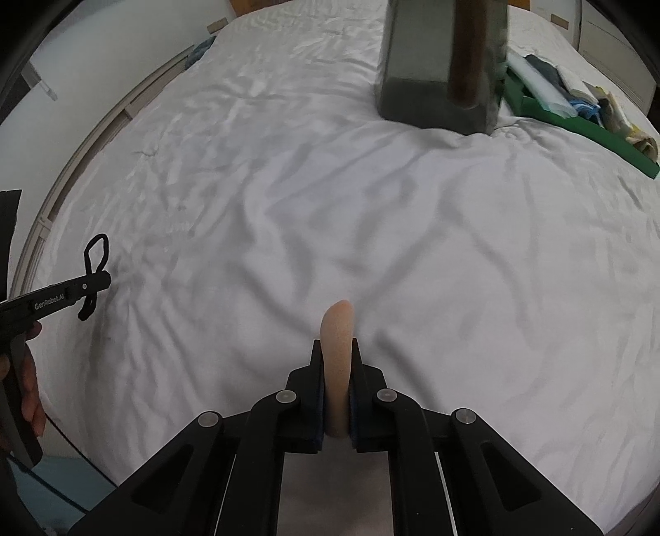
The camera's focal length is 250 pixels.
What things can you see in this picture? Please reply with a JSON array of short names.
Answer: ["black gripper", "beige elongated object", "white wrinkled cloth", "grey boxy object with a brown strip", "green tray with assorted items", "second black gripper device", "black cord loop", "hand"]
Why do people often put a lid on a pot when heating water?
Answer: To make it boil faster
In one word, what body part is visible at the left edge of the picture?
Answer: Hand
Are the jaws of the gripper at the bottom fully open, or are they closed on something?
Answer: Closed on something
Is it the case that the point at (417, 83) is closer to the camera than pixel (149, 128)? Yes or no?
Answer: Yes.
Is pixel (331, 368) further away from the camera than pixel (448, 96)? Yes or no?
Answer: No.
